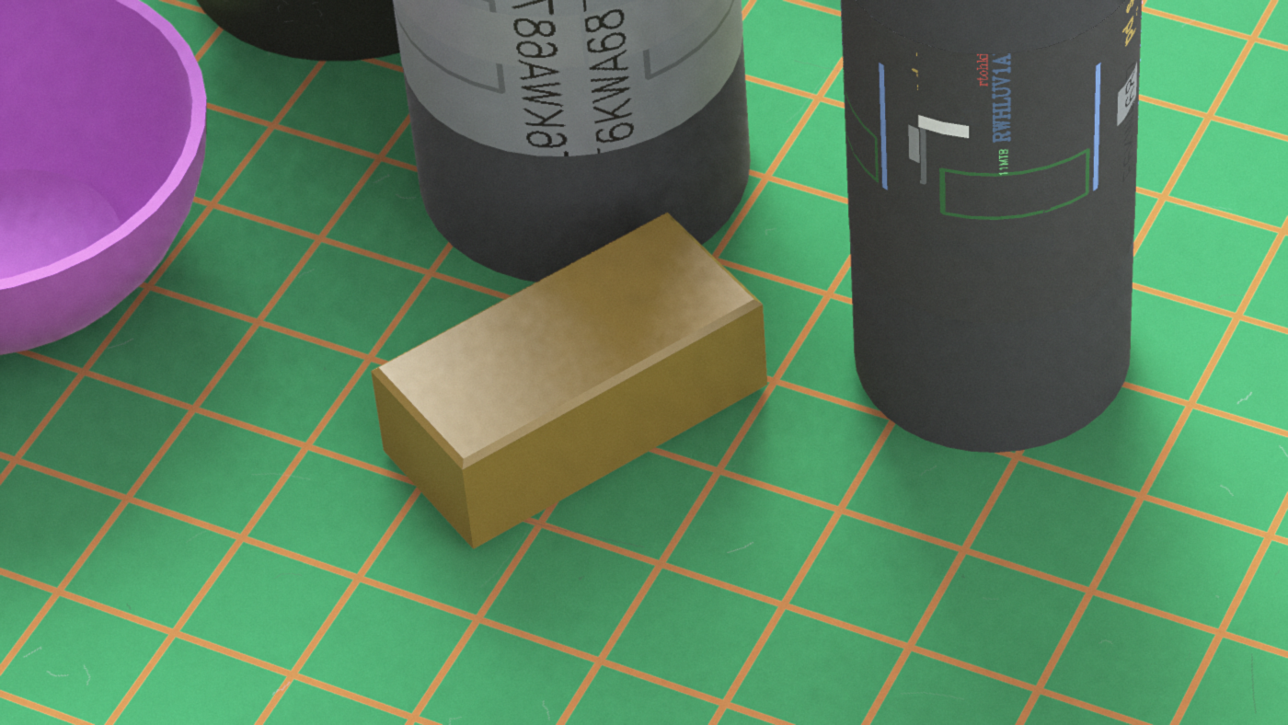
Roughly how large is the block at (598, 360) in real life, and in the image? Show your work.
Real size: about 8.2 cm
Edges: (402, 470), (739, 282)
Size in the image = sqrt((739 - 402)^2 + (470 - 282)^2) = 386 px
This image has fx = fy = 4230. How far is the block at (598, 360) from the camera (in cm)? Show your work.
Depth = focal length * real size / size in the image = 4230 * 8.2 / 386 = 89.9 cm
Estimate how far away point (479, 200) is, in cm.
93.3
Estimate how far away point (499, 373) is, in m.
0.888
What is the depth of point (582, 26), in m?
0.887
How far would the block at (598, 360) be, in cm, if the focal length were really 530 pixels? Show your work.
Depth = focal length * real size / size in the image = 530 * 8.2 / 386 = 11.3 cm
